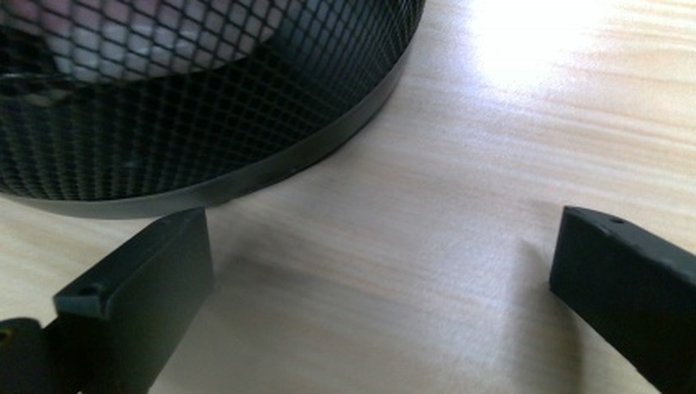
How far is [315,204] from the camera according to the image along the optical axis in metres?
0.135

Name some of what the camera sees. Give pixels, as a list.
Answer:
- mesh bin (204,105)

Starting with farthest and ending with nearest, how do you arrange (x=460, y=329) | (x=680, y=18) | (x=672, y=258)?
1. (x=680, y=18)
2. (x=460, y=329)
3. (x=672, y=258)

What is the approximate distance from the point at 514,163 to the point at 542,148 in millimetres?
13

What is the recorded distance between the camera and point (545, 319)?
4.49 inches

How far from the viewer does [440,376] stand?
11.0cm

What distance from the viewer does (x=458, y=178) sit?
0.444ft

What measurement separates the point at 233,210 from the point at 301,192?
0.087ft

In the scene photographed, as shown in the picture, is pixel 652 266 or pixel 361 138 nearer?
pixel 652 266

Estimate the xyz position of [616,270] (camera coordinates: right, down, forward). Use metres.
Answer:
(0.056, 0.015, 0.073)

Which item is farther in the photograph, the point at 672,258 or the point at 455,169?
the point at 455,169

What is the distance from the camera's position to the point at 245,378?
0.114 m

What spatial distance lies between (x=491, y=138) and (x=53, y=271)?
0.179 m

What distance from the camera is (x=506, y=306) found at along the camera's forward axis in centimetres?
11.6

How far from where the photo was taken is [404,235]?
0.128 meters

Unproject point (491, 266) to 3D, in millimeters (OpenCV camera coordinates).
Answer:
(49, 24, 122)

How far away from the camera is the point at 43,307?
0.132 m
